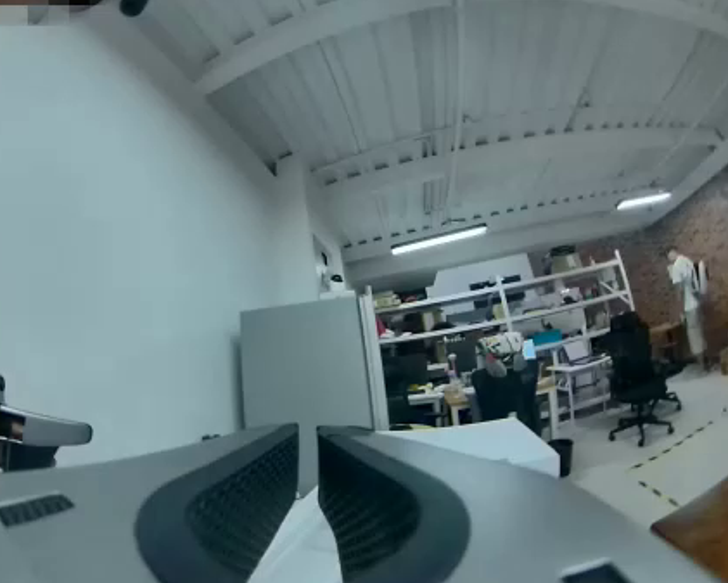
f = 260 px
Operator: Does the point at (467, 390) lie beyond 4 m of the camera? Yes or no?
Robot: No.
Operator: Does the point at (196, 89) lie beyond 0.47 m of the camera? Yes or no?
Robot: Yes.
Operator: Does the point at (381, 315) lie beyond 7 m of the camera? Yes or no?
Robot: No.
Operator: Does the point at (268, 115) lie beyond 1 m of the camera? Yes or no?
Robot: Yes.
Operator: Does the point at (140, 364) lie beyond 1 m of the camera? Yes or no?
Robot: No.
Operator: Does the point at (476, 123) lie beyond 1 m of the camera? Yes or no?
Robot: Yes.
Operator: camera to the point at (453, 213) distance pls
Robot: 3.59 m.
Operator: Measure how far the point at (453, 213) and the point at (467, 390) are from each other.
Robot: 2.35 m.
